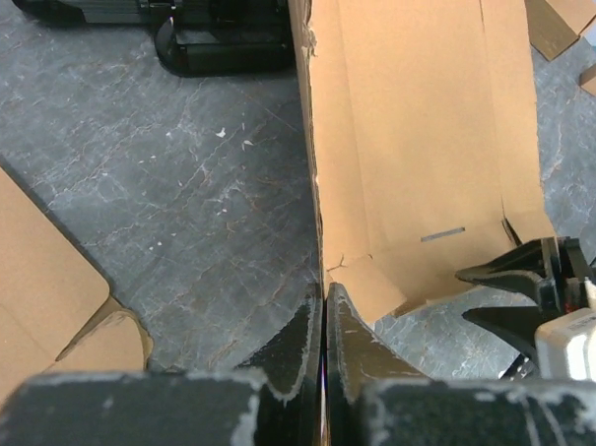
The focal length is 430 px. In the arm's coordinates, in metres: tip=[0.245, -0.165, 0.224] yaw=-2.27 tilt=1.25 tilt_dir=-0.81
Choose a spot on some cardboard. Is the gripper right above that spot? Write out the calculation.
Cardboard: pixel (15, 309)
Spot straight below the gripper: (241, 347)
Offset right in the picture ~ -0.154 m
Offset up in the picture ~ 0.019 m
Picture right, in the arm's axes = (cos(yaw), sin(yaw)) = (cos(-2.27), sin(-2.27)) = (-0.644, -0.765)
Picture up, in the arm's axes = (-sin(yaw), cos(yaw)) = (0.765, -0.644)
Move = offset right * picture right + offset up * picture up = -0.154 * (-0.644, -0.765) + 0.019 * (0.765, -0.644) = (0.114, 0.106) m
Target = tip + move = (0.245, -0.165) + (0.114, 0.106) = (0.359, -0.059) m
Distance to move = sqrt(0.114**2 + 0.106**2) = 0.156 m
Lined up (within 0.02 m)? 0.156 >= 0.02, so no
